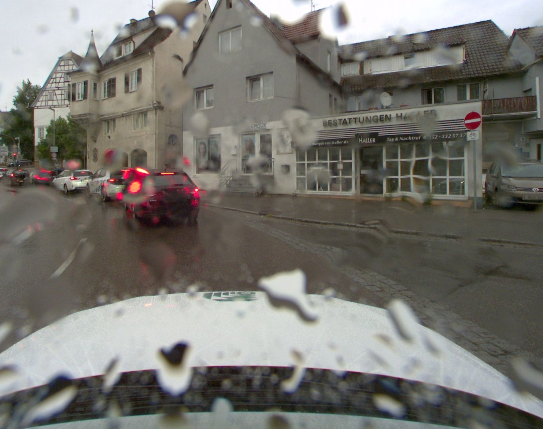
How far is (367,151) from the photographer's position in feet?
62.5

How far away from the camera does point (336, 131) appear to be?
15.3 meters

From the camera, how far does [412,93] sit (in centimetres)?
2246

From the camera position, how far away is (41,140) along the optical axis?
38195 millimetres

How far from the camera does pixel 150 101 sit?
20.3 metres

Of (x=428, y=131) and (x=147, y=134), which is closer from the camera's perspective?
(x=428, y=131)

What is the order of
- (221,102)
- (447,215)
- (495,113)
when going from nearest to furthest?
1. (447,215)
2. (221,102)
3. (495,113)

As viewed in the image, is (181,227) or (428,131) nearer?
(181,227)

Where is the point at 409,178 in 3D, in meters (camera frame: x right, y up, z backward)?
(5.48, 1.52, -14.07)

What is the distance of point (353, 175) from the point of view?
1435 cm

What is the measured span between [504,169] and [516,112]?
9174mm

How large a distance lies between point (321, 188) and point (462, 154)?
5495 mm

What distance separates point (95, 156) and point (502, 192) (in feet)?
86.1

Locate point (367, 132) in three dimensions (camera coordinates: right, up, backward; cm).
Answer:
(384, 336, -1365)

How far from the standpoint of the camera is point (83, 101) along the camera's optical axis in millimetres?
22942

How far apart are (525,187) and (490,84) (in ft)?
39.9

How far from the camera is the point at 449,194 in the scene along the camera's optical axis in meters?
12.8

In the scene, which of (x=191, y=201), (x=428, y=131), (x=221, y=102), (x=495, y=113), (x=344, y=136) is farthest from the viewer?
(x=495, y=113)

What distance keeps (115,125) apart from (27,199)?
10.9 m

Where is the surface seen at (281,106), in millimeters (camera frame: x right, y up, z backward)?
(461, 5347, -15887)

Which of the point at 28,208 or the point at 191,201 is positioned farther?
the point at 28,208

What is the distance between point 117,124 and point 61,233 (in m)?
18.6

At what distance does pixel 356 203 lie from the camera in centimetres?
1275
